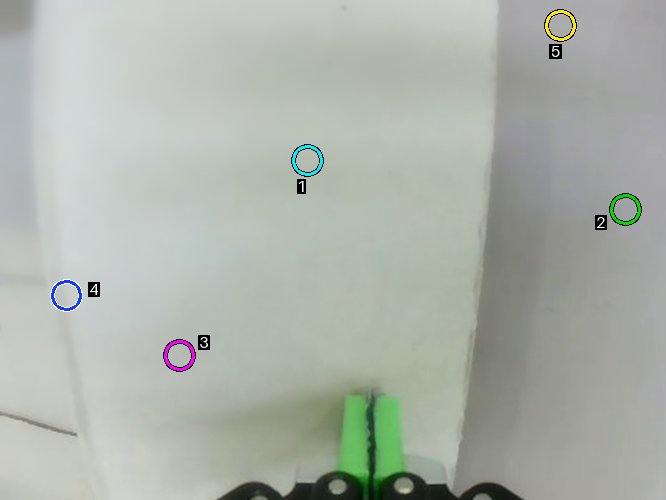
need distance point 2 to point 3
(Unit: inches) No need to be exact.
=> 7
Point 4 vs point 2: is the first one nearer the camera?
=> yes
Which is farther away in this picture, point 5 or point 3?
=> point 5
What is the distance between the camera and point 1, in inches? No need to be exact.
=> 5
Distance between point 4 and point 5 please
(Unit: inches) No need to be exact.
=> 8
